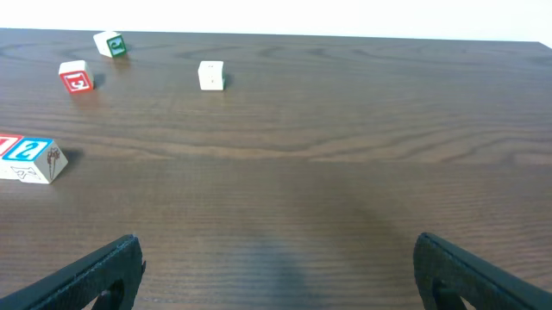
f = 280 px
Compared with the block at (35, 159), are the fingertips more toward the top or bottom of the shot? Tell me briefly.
The fingertips are closer to the bottom edge than the block at (35, 159).
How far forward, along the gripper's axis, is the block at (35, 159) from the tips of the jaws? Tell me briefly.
Looking down the gripper's axis, the fingertips are behind the block at (35, 159) by 15 centimetres.
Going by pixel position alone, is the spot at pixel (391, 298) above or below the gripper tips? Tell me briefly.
In the image, the spot at pixel (391, 298) is below the gripper tips.
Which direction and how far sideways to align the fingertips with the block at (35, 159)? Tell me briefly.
Taken left-right from the claw, the block at (35, 159) is located 21 centimetres to the left.
